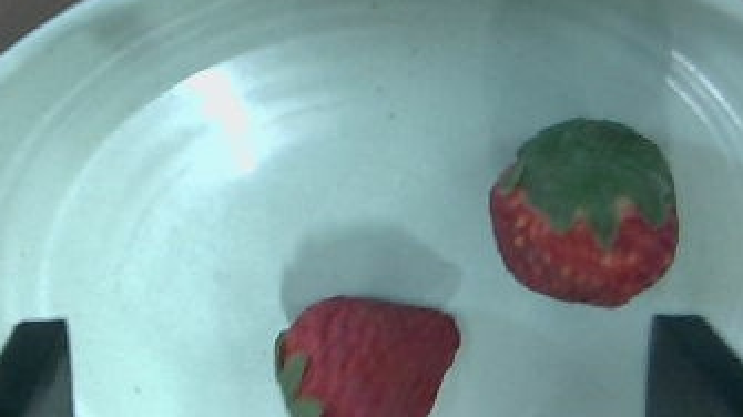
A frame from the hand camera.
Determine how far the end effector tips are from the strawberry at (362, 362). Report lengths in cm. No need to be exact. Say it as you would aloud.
Four centimetres.
